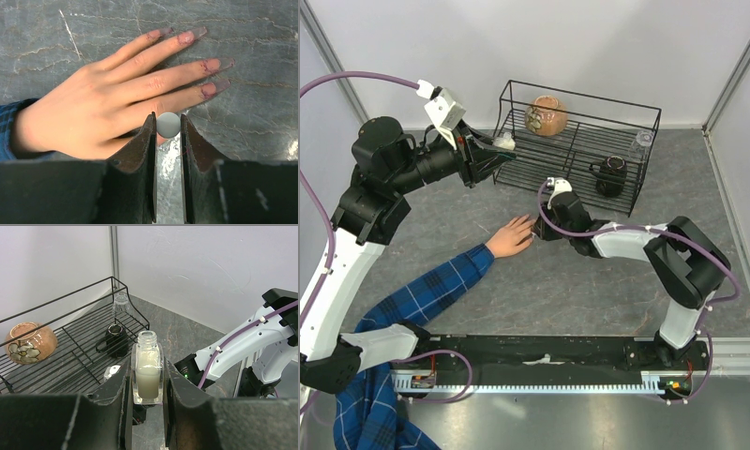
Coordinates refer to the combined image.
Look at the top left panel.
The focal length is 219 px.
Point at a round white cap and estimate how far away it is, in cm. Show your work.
Pixel: (169, 124)
Opposite edges: (168, 112), (168, 138)
Size in the image = 138 - 112 = 26 px
Real size ≈ 1.6 cm
Distance = focal length * real size / size in the image = 219 * 1.6 / 26 = 13.5 cm
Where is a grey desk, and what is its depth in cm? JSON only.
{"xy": [264, 5], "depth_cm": 16.2}
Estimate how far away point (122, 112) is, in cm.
17.1
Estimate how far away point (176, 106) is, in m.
0.169
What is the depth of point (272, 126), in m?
0.159
